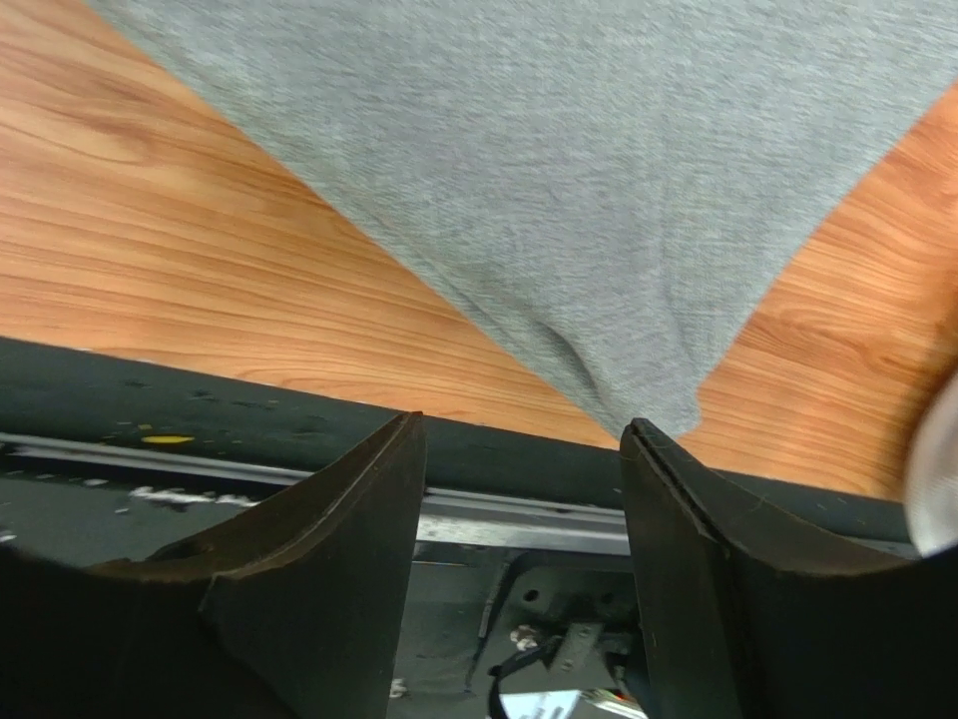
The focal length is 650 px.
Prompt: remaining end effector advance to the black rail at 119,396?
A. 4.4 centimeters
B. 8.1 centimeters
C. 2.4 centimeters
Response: C

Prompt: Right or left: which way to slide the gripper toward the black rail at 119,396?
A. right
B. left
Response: B

